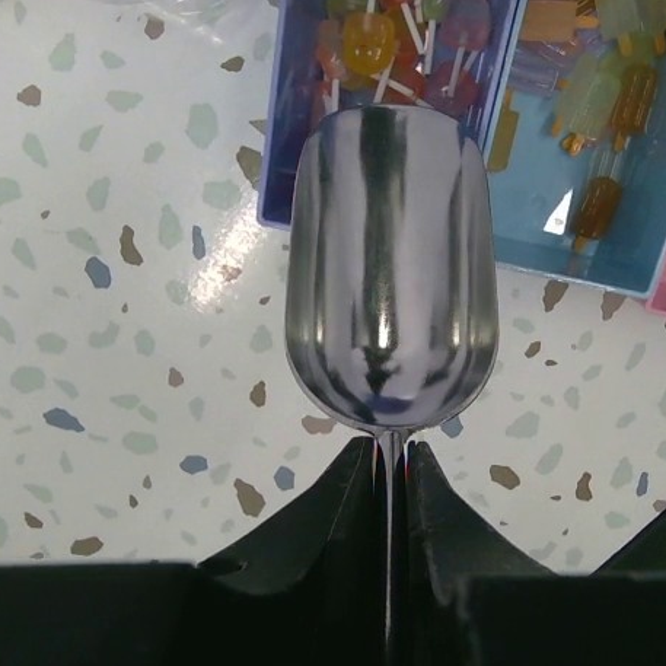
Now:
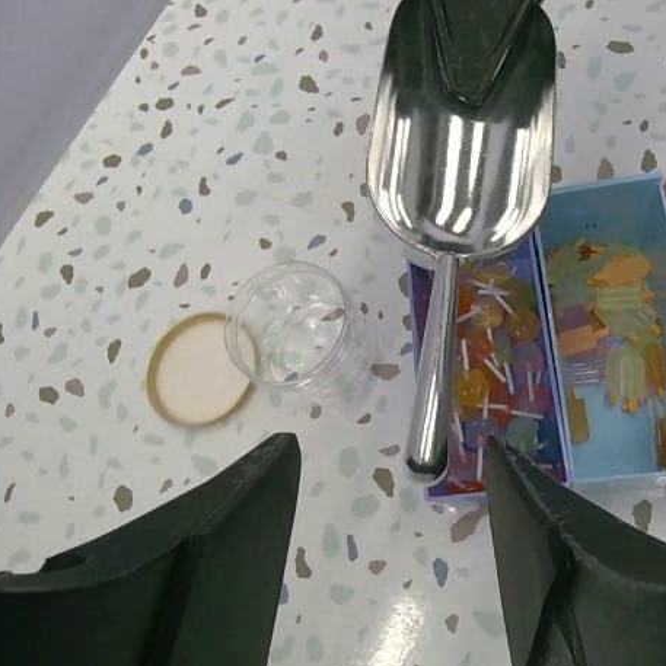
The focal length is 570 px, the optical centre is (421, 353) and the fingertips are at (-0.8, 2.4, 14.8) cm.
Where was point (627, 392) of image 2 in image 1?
[578, 125]
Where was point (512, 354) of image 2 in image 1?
[447, 9]
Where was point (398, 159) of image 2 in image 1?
out of view
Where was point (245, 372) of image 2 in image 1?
out of view
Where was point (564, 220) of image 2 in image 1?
out of view
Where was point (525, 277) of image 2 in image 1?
out of view
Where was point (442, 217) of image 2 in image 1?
out of view
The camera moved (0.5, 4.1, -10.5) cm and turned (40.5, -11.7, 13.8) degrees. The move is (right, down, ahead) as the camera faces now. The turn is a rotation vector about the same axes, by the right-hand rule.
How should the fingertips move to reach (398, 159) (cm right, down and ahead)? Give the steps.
In image 1: out of view, so can't triangulate
Depth by eye ≈ 18.7 cm
Right of the camera = (x − centre x) × depth / focal length = (398 − 421) × 18.7 / 570 = -0.8 cm
Down from the camera = (y − centre y) × depth / focal length = (159 − 353) × 18.7 / 570 = -6.4 cm
From the fingertips = (right, down, depth) − fingertips = (-0.8, -6.4, 18.7) − (-0.8, 2.4, 14.8) = (0.0, -8.8, 3.9) cm
Between the fingers? no
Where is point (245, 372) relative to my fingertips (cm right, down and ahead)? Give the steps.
In image 1: out of view, so can't triangulate
Depth by eye ≈ 38.6 cm
Right of the camera = (x − centre x) × depth / focal length = (245 − 421) × 38.6 / 570 = -11.9 cm
Down from the camera = (y − centre y) × depth / focal length = (372 − 353) × 38.6 / 570 = 1.3 cm
From the fingertips = (right, down, depth) − fingertips = (-11.9, 1.3, 38.6) − (-0.8, 2.4, 14.8) = (-11.1, -1.1, 23.8) cm
Between the fingers? no
